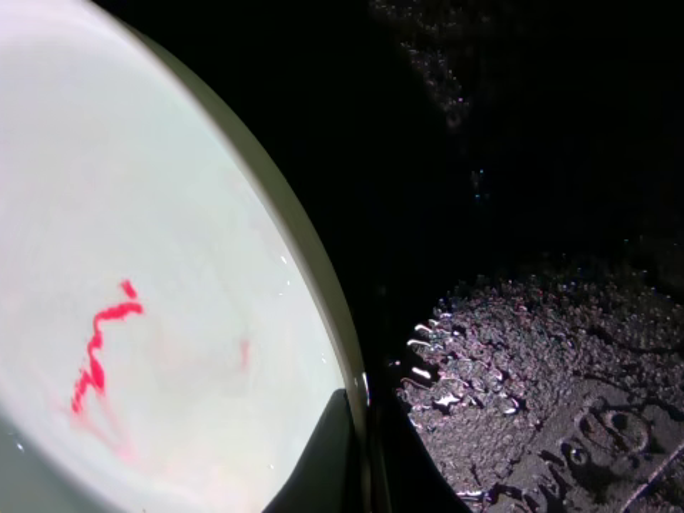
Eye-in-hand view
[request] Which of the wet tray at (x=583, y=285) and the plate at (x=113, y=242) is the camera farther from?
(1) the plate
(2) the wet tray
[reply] 1
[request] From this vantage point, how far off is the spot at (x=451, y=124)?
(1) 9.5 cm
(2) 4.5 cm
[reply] 1
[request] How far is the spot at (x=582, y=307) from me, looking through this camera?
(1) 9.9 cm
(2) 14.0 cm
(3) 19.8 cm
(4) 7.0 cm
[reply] 1
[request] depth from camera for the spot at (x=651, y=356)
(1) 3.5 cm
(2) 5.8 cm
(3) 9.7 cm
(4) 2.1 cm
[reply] 3
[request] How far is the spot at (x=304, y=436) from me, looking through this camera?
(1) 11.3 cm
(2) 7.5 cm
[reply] 1
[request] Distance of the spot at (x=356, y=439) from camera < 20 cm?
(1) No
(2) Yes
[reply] 2
